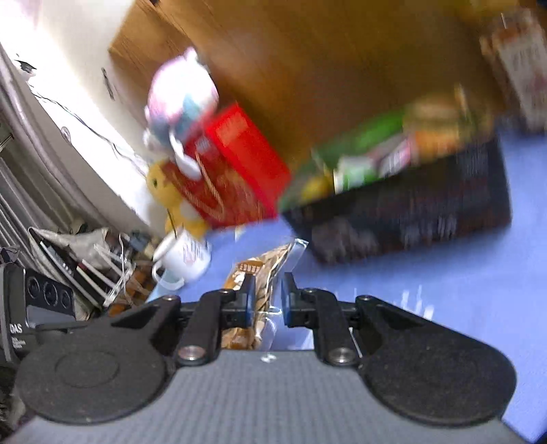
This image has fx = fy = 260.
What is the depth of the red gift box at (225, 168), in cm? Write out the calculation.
True span ~ 18.0 cm
Opposite edges: (198, 136), (267, 218)
Span in pixels = sqrt((267 - 198)**2 + (218 - 136)**2) = 107 px
Distance from the camera = focal length * true span / span in pixels = 260 * 18.0 / 107 = 43.7 cm
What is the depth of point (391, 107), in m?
0.321
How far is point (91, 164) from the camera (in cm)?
63.8
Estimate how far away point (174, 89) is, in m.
0.341
